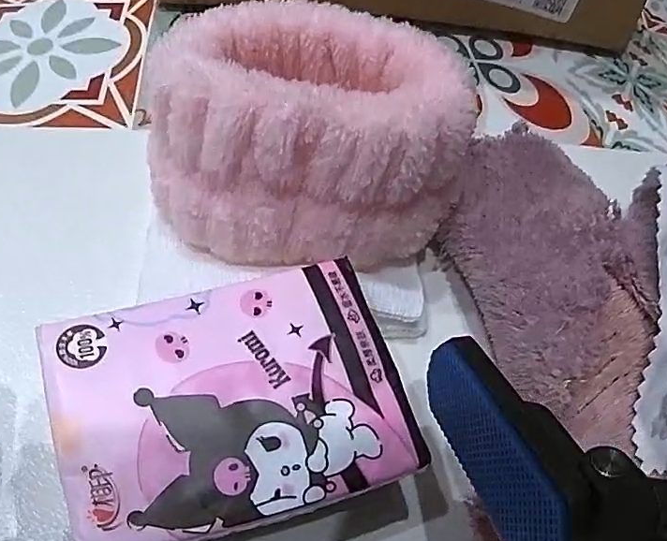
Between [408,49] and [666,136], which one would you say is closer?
[408,49]

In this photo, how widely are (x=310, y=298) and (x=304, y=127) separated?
1.41 inches

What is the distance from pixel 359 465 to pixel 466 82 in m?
0.087

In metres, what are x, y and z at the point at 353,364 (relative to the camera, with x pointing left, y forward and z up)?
(-0.004, 0.116, -0.019)

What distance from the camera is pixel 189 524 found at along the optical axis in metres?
0.095

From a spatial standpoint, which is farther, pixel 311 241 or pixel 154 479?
pixel 311 241

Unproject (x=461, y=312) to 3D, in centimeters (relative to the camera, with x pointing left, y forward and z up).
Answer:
(-3.6, 15.9, -1.2)

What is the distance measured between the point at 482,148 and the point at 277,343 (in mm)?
88

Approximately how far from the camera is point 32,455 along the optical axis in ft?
0.385

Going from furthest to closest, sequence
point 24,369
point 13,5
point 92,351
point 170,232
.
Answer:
1. point 13,5
2. point 170,232
3. point 24,369
4. point 92,351

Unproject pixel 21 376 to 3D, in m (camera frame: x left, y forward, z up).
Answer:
(0.075, 0.127, -0.029)

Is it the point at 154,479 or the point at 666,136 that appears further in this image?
the point at 666,136

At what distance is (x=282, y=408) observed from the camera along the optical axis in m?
0.108

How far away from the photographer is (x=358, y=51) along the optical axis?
0.137 meters

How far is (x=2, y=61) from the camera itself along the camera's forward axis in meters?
0.186

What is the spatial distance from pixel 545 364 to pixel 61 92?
17.7cm

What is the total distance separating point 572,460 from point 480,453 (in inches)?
0.82

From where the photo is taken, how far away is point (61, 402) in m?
0.100

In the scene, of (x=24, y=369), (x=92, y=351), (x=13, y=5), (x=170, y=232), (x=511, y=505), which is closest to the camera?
(x=511, y=505)

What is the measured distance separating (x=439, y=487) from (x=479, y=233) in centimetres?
6.4

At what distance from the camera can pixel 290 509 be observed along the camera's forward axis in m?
0.100

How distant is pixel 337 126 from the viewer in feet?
0.390

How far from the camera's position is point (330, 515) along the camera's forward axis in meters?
0.125
